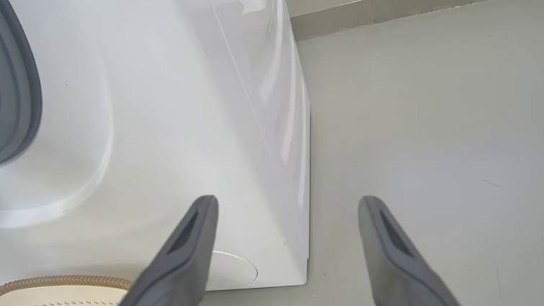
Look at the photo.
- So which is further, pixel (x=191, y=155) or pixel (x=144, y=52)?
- pixel (x=191, y=155)
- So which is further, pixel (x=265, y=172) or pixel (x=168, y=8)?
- pixel (x=265, y=172)
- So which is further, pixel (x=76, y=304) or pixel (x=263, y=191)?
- pixel (x=76, y=304)
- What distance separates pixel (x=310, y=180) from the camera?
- 555 mm
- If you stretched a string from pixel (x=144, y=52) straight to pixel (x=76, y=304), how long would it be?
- 368 mm
